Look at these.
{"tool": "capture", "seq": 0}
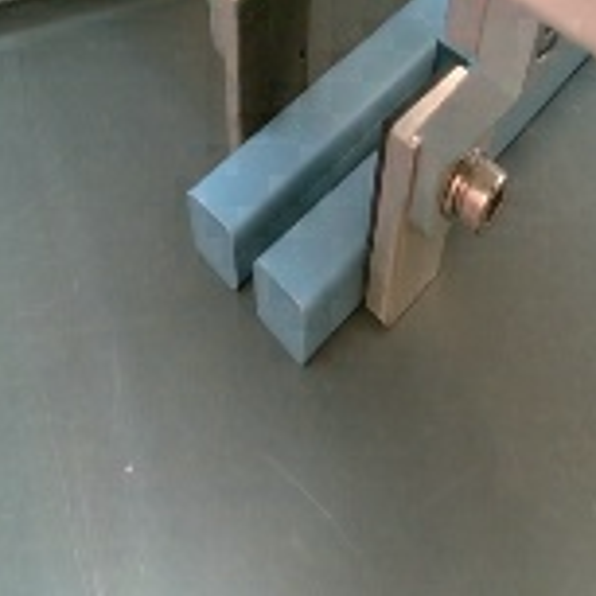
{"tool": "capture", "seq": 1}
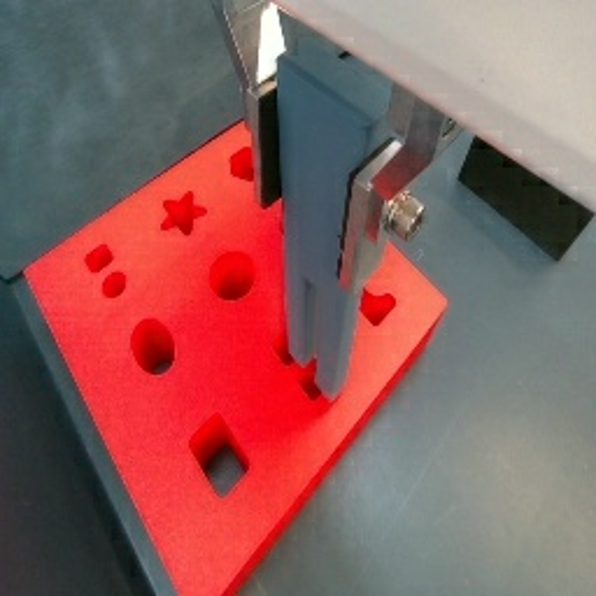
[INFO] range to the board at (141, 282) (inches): 11
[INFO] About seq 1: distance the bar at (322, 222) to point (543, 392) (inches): 10
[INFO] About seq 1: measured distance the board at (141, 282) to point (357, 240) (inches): 8
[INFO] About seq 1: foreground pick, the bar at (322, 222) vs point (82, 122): bar at (322, 222)
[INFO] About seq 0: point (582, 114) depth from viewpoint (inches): 7
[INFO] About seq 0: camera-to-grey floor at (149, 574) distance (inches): 4
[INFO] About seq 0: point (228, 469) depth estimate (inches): 5
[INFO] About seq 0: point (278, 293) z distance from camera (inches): 5
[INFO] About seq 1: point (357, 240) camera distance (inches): 5
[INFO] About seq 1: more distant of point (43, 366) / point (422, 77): point (43, 366)
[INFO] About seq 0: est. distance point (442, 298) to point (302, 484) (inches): 2
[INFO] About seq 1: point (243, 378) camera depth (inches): 10
